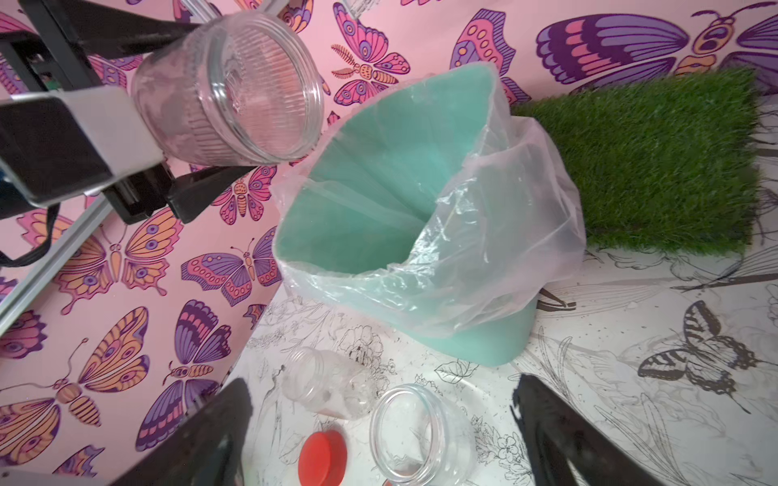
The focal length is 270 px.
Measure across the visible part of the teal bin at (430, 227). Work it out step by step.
True size: about 32.9 cm
Edges: (346, 120), (524, 346)
Size in the image = sqrt((524 - 346)^2 + (346 - 120)^2) = 288 px
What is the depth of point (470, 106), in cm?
26.5
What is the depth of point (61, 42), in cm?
14.2
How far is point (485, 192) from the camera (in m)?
0.153
